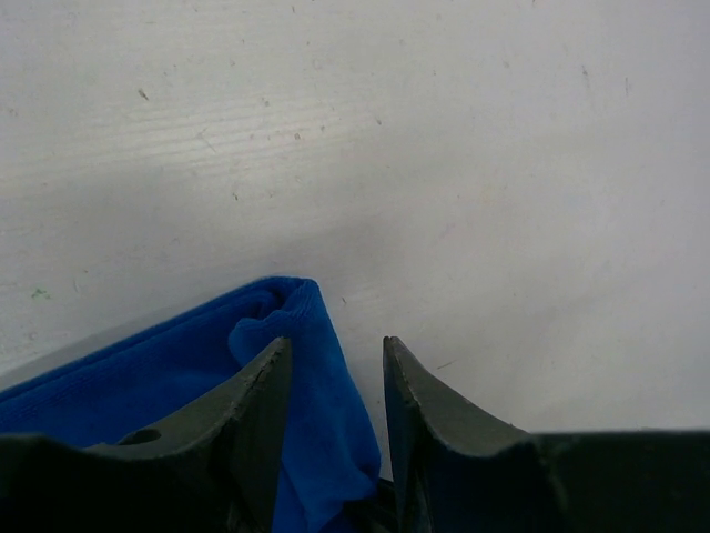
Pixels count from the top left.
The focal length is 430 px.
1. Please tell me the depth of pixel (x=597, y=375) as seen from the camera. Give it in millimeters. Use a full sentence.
Pixel (x=597, y=375) appears at a camera distance of 336 mm.
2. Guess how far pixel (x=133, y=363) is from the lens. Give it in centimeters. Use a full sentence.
The range from the camera to pixel (x=133, y=363) is 17.6 cm.
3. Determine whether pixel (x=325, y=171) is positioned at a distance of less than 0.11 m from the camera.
no
